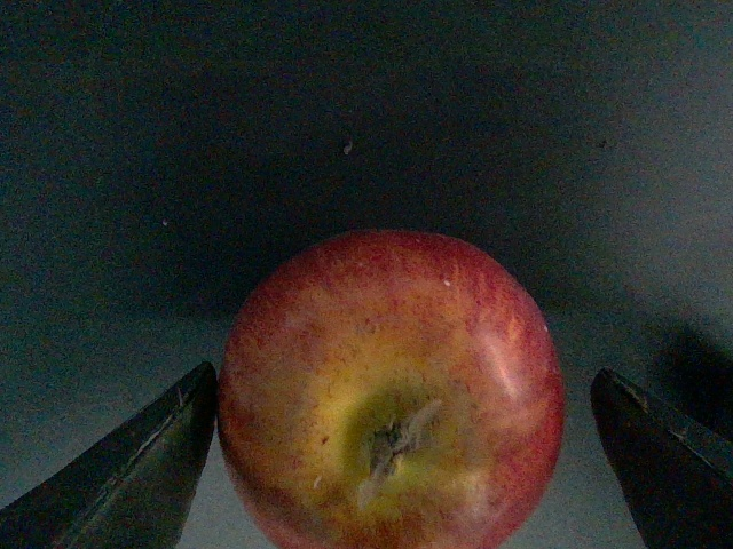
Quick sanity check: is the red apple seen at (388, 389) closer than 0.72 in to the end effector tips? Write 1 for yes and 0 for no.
0
